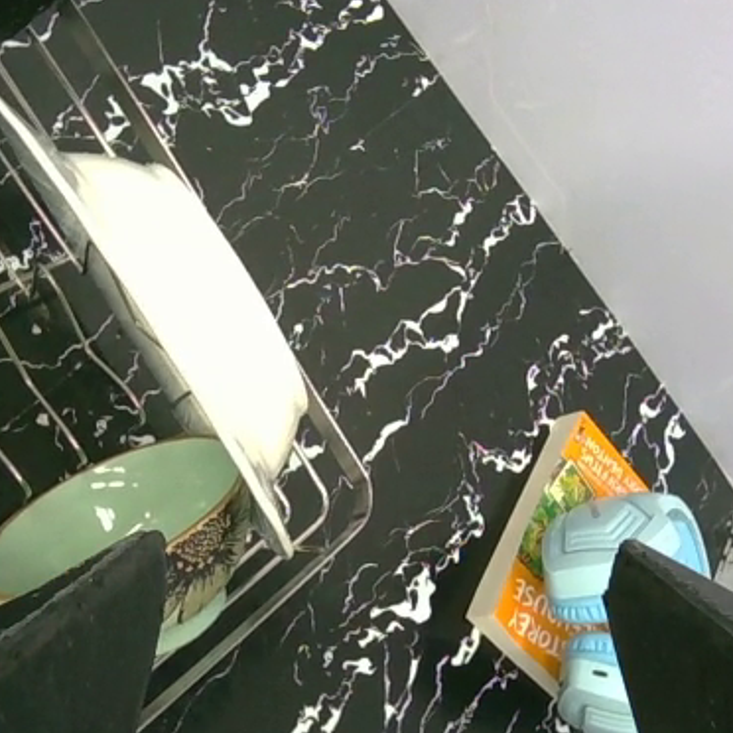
teleop check: sideways distance from claw to the dish rack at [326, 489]?
[A] right: 37 millimeters
[B] left: 37 millimeters
B
If we only count the gripper's forward direction, how far is the dish rack from the fingertips?
[A] 220 millimeters
[B] 309 millimeters
A
